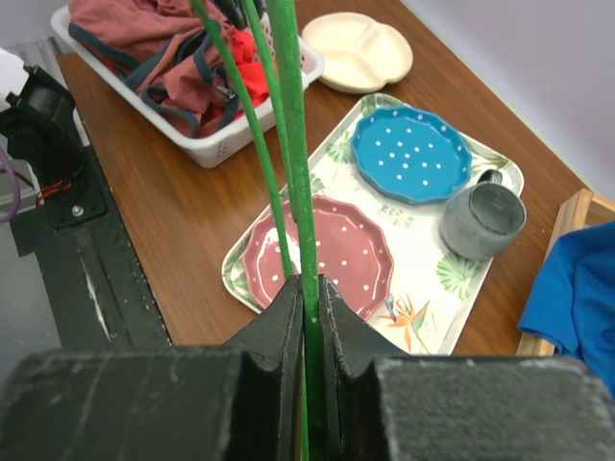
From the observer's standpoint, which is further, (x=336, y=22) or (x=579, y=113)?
(x=336, y=22)

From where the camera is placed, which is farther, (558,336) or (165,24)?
(165,24)

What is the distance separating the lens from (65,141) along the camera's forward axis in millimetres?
474

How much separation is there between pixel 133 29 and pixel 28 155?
0.688 ft

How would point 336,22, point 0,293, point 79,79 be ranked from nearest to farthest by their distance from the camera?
point 0,293 → point 79,79 → point 336,22

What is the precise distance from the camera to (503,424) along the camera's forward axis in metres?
0.030

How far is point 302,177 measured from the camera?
110mm

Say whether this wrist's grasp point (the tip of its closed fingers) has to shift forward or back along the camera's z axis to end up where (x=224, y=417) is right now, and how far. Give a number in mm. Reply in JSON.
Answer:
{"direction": "back", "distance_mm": 117}

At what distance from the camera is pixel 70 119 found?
1.532 feet

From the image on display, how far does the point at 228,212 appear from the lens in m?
0.544

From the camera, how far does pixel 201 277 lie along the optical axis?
49.7 centimetres

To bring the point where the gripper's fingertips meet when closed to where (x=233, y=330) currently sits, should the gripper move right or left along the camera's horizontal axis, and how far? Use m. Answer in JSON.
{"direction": "left", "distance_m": 0.099}

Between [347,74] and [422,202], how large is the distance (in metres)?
0.283

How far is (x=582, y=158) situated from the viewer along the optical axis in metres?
0.671

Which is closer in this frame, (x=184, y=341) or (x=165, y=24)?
(x=184, y=341)

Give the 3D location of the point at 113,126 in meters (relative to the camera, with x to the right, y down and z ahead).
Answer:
(-0.319, -0.174, 0.594)

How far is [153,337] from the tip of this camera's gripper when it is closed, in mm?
374

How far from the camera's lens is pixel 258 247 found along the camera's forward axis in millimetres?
507

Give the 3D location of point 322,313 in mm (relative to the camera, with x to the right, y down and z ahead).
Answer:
(2, 21, 103)

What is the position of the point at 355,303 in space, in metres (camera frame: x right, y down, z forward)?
(0.051, 0.086, 0.486)

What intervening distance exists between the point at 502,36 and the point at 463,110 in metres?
0.170

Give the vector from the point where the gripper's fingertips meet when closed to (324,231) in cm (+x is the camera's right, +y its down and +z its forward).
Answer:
(1.4, -2.4, 37.9)

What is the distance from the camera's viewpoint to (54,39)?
66.2 cm

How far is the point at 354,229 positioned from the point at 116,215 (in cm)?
33.2

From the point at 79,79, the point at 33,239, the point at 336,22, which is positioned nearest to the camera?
the point at 33,239

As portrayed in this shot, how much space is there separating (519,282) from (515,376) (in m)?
0.586

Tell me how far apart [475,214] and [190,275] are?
37.6 cm
